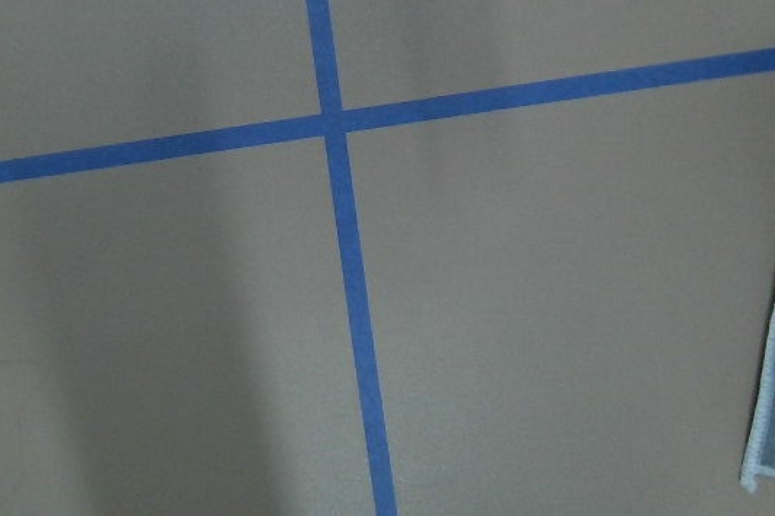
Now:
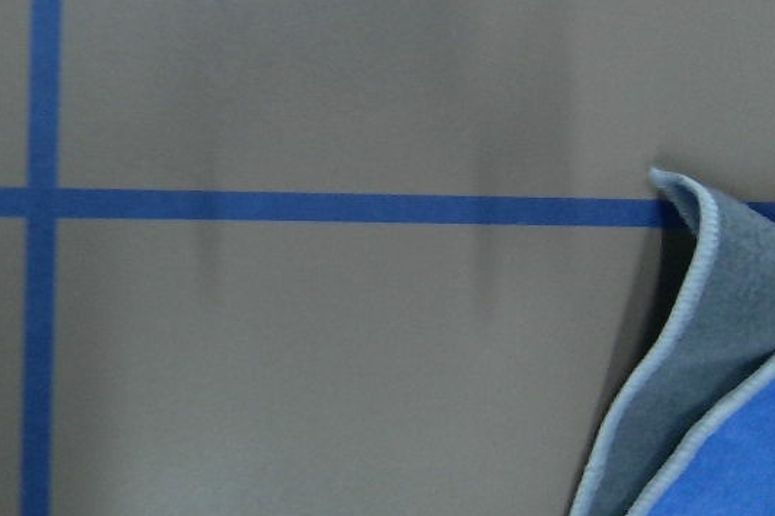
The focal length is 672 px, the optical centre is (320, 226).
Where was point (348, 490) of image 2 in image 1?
[637, 282]
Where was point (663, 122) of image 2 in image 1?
out of view
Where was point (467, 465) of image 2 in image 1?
[727, 253]
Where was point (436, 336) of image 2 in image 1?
[689, 158]
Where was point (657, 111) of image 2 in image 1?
out of view
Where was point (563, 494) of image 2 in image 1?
out of view
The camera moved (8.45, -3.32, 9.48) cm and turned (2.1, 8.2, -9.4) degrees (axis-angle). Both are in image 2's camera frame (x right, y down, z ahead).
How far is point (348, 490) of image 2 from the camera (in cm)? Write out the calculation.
Match in image 1: (637, 282)
Lens distortion: small
Corrected for the turn = (637, 282) rotated by (-2.1, -8.2, 9.4) degrees = (513, 344)
Parallax in x = 513 - 348 = 165 px
Pixels from centre = 513 - 320 = 193 px
Depth = (focal length * move right - pixels from centre * move ahead) / parallax = (672 * 8.45 - 193 * 9.48) / 165 = (5678.4 - 1829.64) / 165 = 3848.76 / 165 = 23.3 cm
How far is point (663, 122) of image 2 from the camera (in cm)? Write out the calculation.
Match in image 1: out of view, so can't triangulate
Depth by eye: about 23.8 cm
